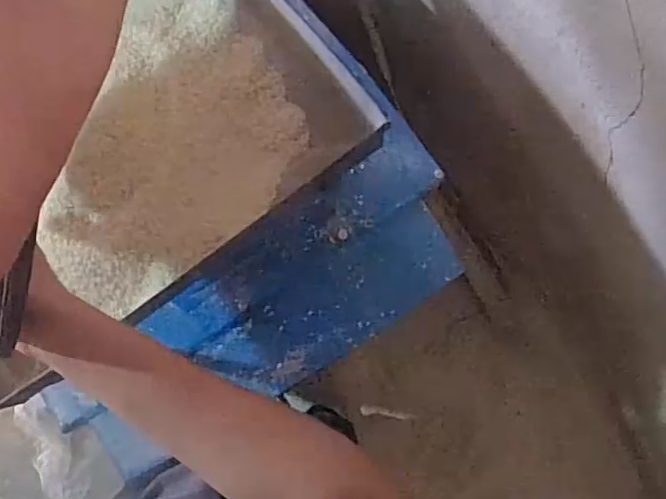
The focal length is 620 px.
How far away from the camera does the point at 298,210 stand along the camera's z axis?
746mm

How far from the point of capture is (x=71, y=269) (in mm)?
537

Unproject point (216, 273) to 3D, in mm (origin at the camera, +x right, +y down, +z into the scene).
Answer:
(-144, 30, 750)

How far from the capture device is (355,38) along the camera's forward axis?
1.241 meters

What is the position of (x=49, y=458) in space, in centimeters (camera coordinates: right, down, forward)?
(-76.1, 58.9, 149.9)

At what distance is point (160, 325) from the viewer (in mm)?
749

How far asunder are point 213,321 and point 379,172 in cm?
27.6

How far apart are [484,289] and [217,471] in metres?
1.195

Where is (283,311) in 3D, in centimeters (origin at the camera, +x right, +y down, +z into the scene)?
(-6.0, 7.5, 75.1)

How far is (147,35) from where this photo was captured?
0.590m

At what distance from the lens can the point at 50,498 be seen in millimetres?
1486

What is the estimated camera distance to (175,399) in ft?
1.281

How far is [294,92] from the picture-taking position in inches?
23.54

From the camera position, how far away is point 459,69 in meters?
1.075
